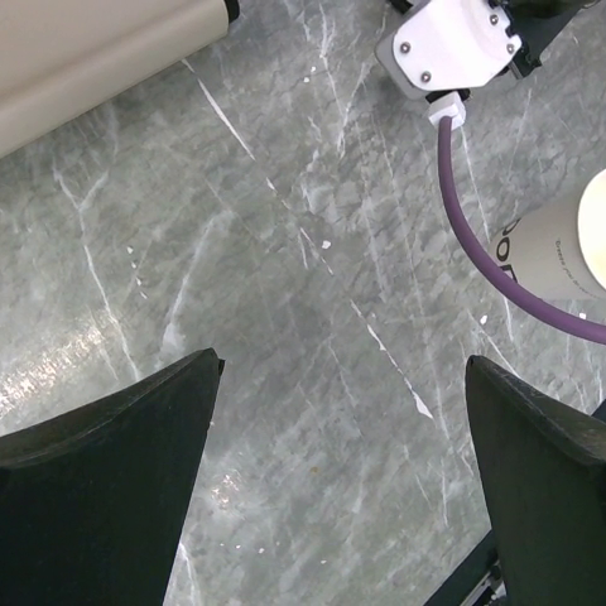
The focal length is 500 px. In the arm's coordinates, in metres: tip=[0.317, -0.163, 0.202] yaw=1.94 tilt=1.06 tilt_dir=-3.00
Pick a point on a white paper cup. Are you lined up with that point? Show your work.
White paper cup: pixel (601, 243)
Where the gripper would land, going straight down: (244, 369)
Gap right in the picture ≈ 0.225 m
Gap up in the picture ≈ 0.089 m
Picture right, in the arm's axes = (cos(yaw), sin(yaw)) = (cos(1.94), sin(1.94)) = (-0.361, 0.933)
Picture up, in the arm's axes = (-sin(yaw), cos(yaw)) = (-0.933, -0.361)
Move = gap right · picture right + gap up · picture up = 0.225 · (-0.361, 0.933) + 0.089 · (-0.933, -0.361) = (-0.164, 0.178) m
Goal = tip + move = (0.317, -0.163) + (-0.164, 0.178) = (0.153, 0.015) m
Distance to move = √((-0.164)² + 0.178²) = 0.242 m
Lined up (within 0.02 m)? 0.242 ≥ 0.02, so no
